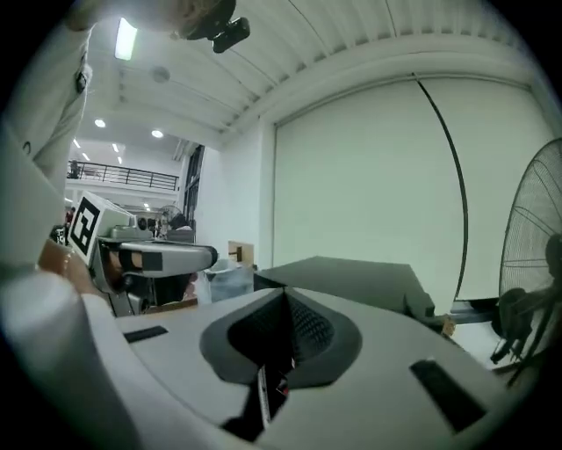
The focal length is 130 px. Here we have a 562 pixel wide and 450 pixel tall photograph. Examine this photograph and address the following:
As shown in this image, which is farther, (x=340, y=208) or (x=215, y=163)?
(x=215, y=163)

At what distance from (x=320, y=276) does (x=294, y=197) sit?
1.081m

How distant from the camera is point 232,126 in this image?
173.3 cm

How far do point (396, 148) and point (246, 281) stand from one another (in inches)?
66.24

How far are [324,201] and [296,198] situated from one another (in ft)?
0.982

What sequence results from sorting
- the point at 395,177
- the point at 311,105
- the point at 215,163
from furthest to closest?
the point at 215,163, the point at 311,105, the point at 395,177

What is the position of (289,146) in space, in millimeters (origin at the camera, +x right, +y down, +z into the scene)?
(73, -865, 1364)

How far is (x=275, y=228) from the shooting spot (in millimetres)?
1467

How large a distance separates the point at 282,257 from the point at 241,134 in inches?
71.64

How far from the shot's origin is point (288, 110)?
1270mm

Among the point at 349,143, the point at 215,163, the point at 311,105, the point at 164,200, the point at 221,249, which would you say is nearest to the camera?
the point at 349,143

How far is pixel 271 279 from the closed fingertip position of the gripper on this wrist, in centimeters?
19.3

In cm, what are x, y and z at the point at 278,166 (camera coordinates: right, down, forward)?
(-4.6, -65.5, 145.4)

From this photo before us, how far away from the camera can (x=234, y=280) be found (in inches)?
42.19

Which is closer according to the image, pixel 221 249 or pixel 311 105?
pixel 311 105

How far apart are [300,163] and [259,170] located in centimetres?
45.4

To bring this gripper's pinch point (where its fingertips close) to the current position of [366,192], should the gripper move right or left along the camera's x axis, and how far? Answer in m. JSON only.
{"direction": "right", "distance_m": 0.638}

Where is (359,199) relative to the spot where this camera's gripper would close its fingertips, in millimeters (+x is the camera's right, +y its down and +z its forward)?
(593, -240, 817)

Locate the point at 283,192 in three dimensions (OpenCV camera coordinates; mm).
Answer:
(4, -330, 1406)

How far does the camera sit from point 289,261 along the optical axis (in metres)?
1.334

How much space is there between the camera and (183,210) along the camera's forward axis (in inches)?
196.14

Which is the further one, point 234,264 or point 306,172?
point 234,264

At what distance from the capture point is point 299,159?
1282 mm

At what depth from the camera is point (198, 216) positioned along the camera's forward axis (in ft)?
8.686

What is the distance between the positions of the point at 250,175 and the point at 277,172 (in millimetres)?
322

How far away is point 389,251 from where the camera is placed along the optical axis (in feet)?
2.560

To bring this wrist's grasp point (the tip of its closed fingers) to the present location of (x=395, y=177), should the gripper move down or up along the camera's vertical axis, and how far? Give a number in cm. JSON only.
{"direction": "up", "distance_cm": 38.5}
